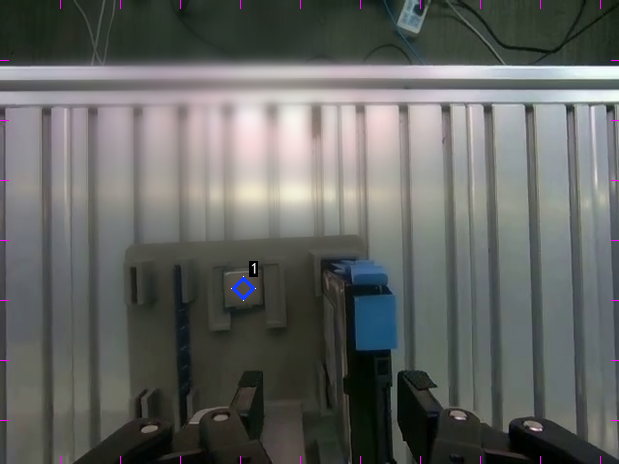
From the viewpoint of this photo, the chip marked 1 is 0.323 m away.
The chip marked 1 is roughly 0.033 m across.
